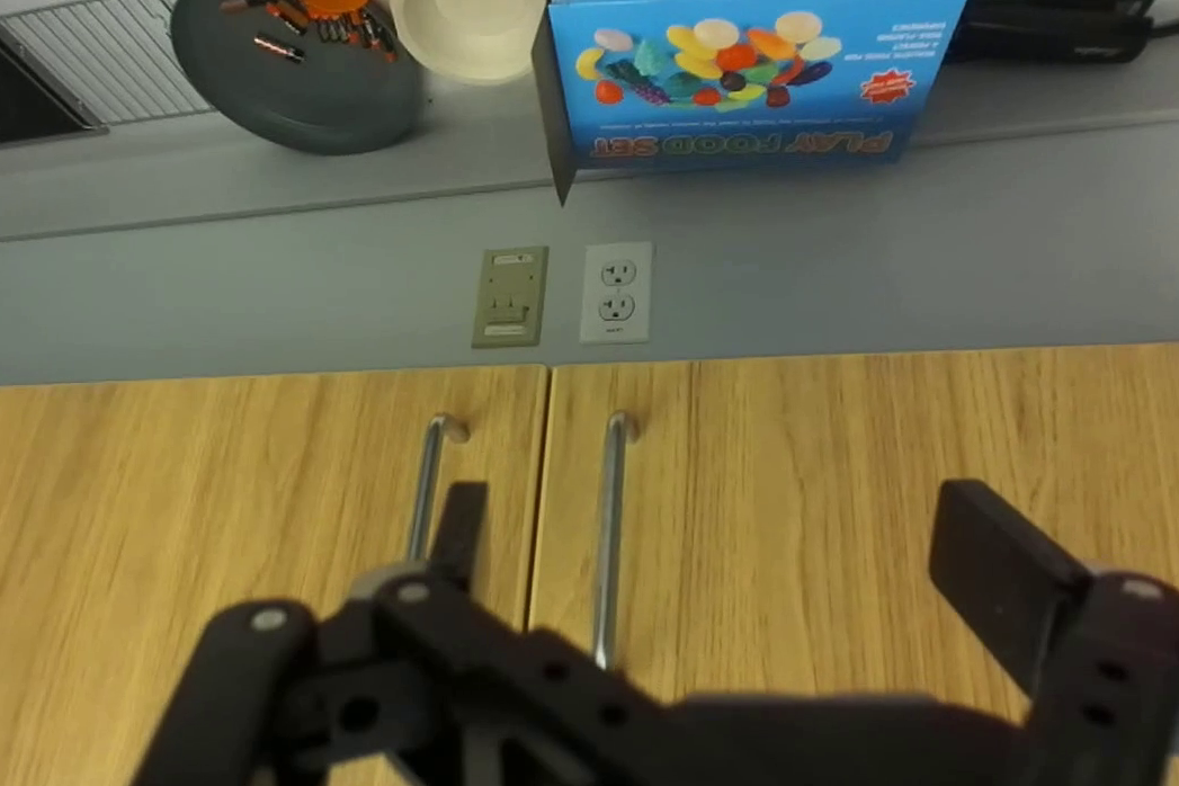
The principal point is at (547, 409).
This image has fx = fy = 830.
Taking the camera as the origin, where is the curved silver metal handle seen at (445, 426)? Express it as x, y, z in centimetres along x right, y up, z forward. -4.3, -0.8, 35.5
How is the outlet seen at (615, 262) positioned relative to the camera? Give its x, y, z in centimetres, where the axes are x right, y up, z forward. 6.8, 14.1, 81.0
